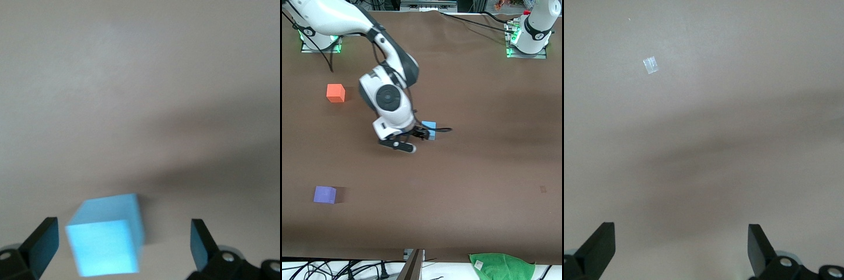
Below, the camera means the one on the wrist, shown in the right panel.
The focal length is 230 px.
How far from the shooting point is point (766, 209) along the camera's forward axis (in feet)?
1.929

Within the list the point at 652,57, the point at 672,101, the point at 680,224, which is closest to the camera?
the point at 652,57

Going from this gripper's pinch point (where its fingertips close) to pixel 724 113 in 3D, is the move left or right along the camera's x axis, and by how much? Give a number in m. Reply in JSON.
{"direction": "right", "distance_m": 0.062}

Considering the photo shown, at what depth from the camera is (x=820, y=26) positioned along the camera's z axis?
471 millimetres

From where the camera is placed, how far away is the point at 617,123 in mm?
489

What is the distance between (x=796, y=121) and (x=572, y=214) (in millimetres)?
582

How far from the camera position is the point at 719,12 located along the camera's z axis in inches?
17.44

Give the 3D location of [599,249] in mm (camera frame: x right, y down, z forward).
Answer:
(-59, 62, 124)

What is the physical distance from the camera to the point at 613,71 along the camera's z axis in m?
0.455

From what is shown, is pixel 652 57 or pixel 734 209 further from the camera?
pixel 734 209

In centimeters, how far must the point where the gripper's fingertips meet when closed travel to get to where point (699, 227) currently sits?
45.1

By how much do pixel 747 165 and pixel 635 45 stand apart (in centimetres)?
36.2

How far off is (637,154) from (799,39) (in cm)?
42.7

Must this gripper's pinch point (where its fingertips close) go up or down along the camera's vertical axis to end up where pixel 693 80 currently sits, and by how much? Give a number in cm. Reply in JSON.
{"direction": "up", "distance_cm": 19.1}

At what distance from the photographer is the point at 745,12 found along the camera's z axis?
1.467 ft

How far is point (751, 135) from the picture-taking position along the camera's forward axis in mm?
528

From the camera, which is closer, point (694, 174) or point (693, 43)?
point (693, 43)

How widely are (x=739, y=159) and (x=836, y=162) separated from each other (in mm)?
246

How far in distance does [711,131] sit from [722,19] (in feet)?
0.755

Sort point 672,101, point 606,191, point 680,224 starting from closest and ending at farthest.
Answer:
1. point 672,101
2. point 606,191
3. point 680,224

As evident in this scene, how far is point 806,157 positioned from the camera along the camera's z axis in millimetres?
556

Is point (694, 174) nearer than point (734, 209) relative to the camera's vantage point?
Yes

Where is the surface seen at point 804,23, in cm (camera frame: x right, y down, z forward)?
(20.3, -23.6, 46.5)

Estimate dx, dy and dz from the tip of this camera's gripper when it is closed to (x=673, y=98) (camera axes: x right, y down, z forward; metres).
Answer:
(-0.049, -0.153, 0.324)

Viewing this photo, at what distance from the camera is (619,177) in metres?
0.524

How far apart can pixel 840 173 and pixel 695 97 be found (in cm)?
41.5

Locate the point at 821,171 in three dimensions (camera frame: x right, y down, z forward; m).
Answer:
(0.295, 0.078, 0.571)
